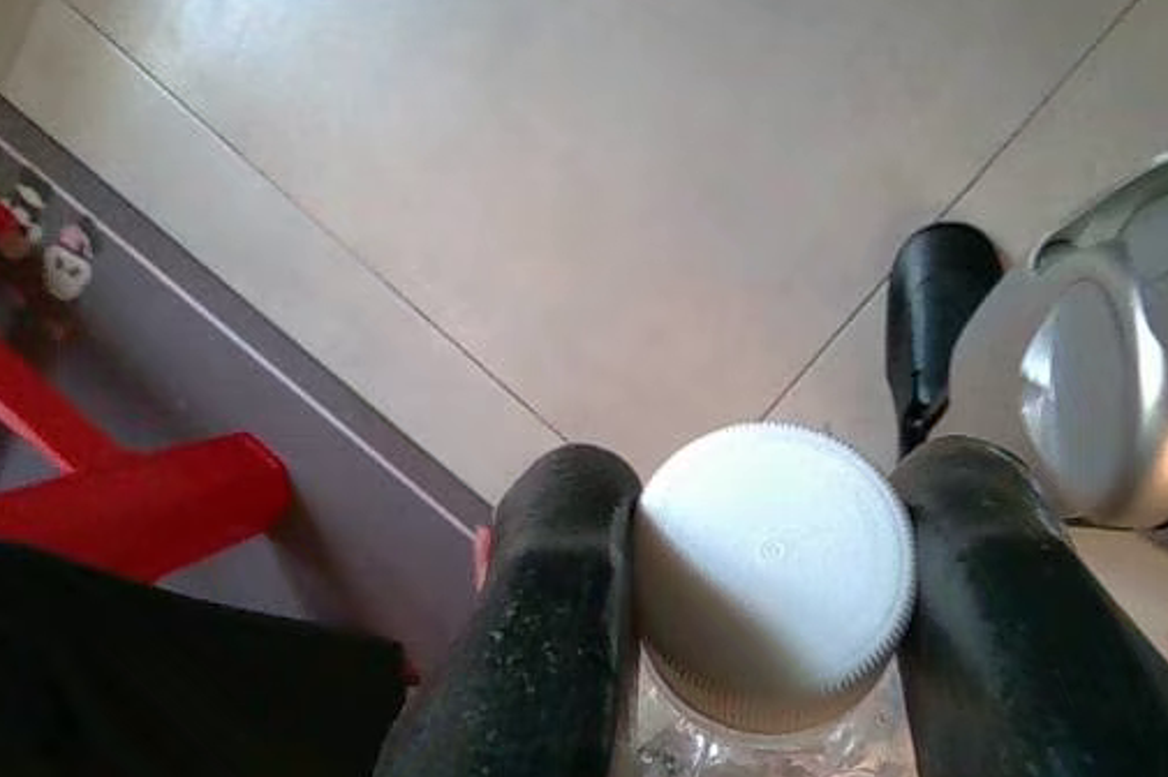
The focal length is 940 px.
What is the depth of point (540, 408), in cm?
68.4
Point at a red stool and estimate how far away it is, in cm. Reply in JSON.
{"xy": [137, 514], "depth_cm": 61.7}
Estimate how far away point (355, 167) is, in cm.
65.4
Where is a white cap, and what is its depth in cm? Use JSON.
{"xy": [773, 565], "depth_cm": 8.4}
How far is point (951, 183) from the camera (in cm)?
58.0
